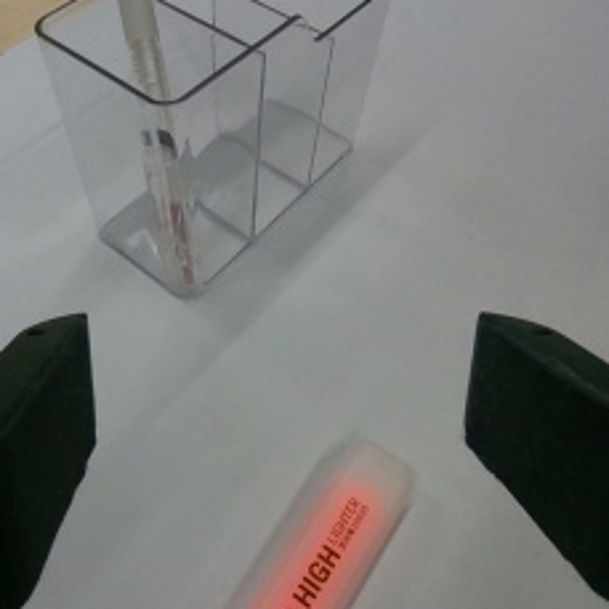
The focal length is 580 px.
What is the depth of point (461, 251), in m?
0.261
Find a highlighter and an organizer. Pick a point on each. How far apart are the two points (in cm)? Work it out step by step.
Highlighter: pixel (301, 581), depth ≈ 17.6 cm
Organizer: pixel (200, 155), depth ≈ 18.4 cm
Difference in the image plane ≈ 13.6 cm
Depth difference = 18.4 - 17.6 = 0.8 cm
Distance = sqrt(difference in the image plane^2 + depth difference^2) = sqrt(13.6^2 + 0.8^2) = 13.6 cm
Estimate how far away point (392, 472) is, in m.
0.197
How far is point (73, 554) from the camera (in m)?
0.192
